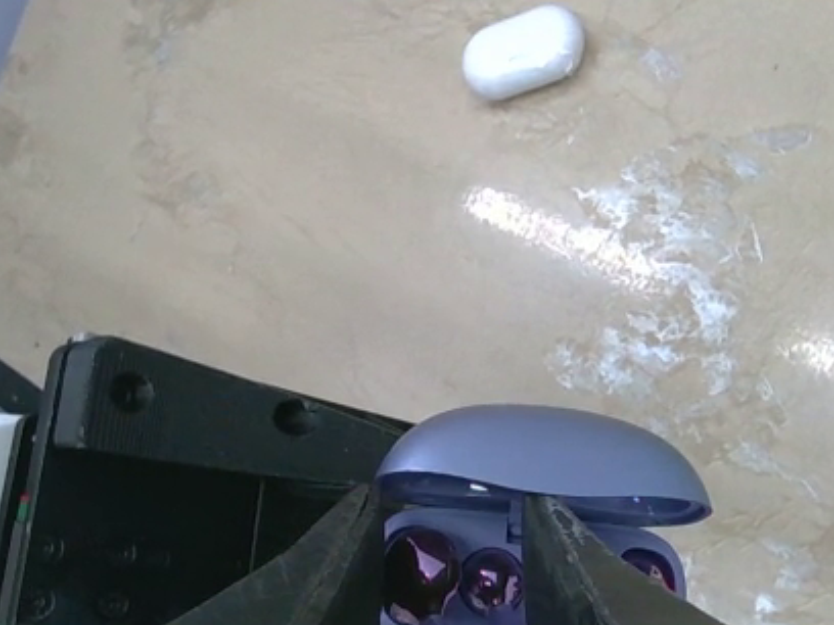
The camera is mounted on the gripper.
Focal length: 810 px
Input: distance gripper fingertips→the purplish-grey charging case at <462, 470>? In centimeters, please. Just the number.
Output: 1.0
